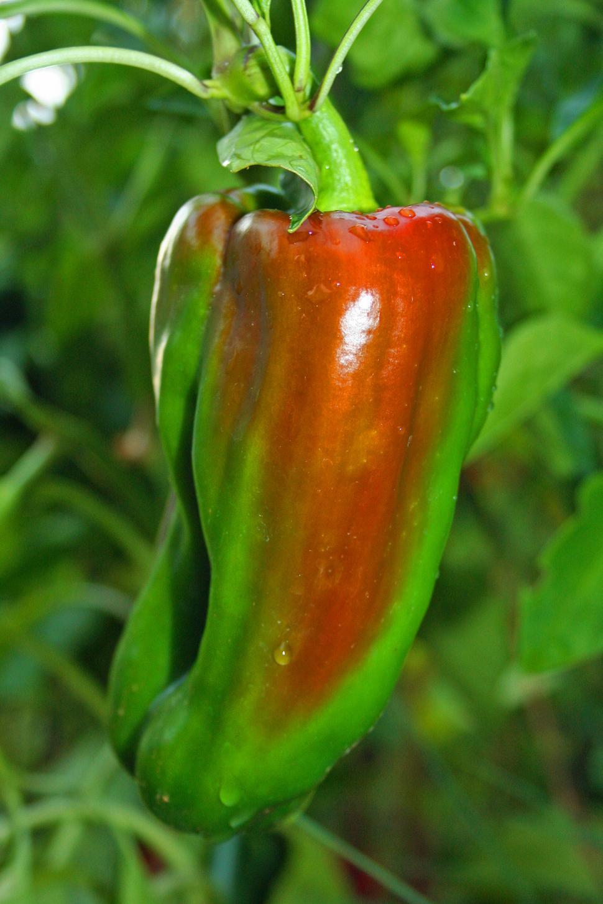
1. Estimate the distance between the camera and the bell pepper at pixel column 302, row 492.
26.3 cm.
2. Estimate depth: the pepper stem at pixel column 336, row 162.
27.0 cm.
3. In this picture, how far from the camera is the spot at pixel column 437, row 238?
26.0 cm.
4. Say the depth of the spot at pixel column 372, row 368.
26.0 cm.
5. Camera distance of the spot at pixel column 387, row 373?
26.1 cm.
6. How far are the pepper stem at pixel column 336, row 162 and the bell pepper at pixel column 302, row 492 from each other?
6.5 cm.
